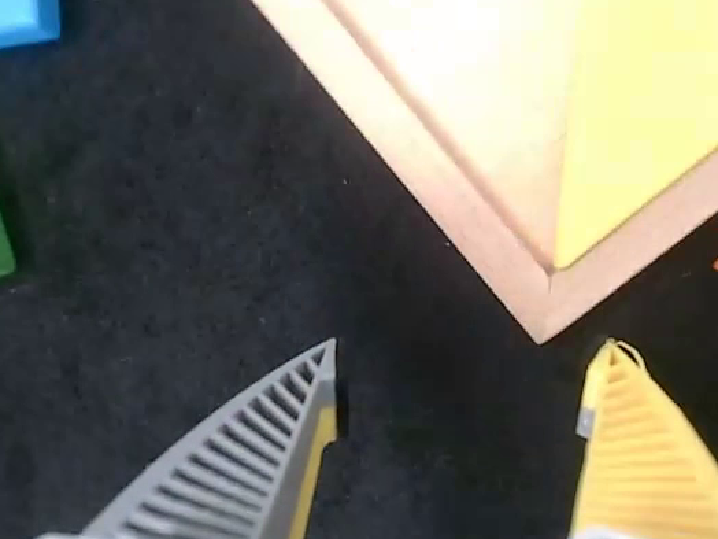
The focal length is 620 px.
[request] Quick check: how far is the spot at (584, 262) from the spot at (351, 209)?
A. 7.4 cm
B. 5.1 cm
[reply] B
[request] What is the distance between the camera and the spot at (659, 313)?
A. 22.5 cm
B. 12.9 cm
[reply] B
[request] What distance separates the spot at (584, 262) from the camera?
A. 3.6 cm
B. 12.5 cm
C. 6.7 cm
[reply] B
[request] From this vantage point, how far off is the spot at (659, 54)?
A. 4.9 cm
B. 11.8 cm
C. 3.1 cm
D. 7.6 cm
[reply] B
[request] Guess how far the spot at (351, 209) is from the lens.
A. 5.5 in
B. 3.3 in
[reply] A
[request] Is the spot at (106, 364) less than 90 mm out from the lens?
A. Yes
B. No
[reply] B
